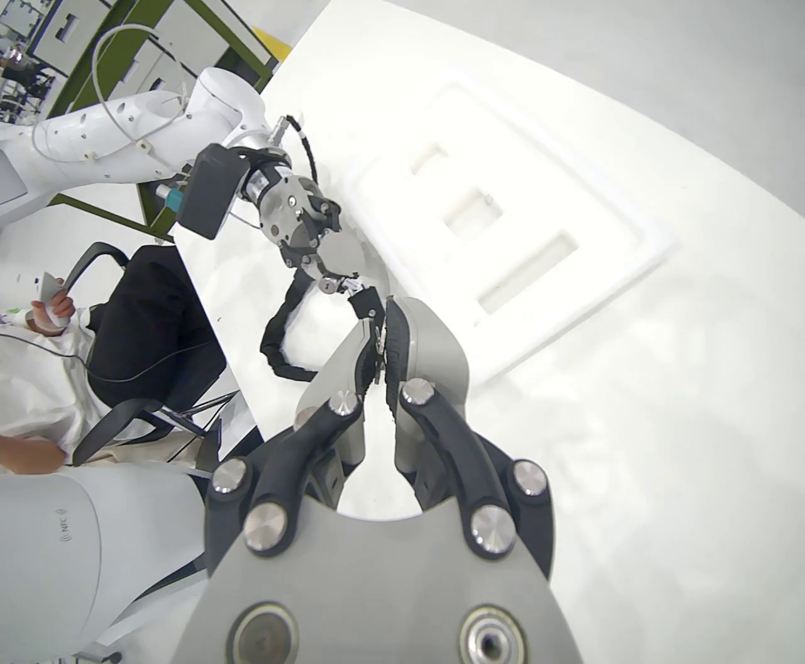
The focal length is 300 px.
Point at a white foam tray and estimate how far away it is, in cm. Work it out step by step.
Pixel: (490, 222)
Endpoints: (400, 284), (577, 152)
Size in the image = √((577 - 400)² + (284 - 152)²) = 221 px
Actual size ≈ 21.8 cm
Distance = focal length · actual size / size in the image = 300 · 21.8 / 221 = 29.6 cm
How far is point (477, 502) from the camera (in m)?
0.061
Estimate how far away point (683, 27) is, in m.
0.768
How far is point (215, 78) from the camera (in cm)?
30.5
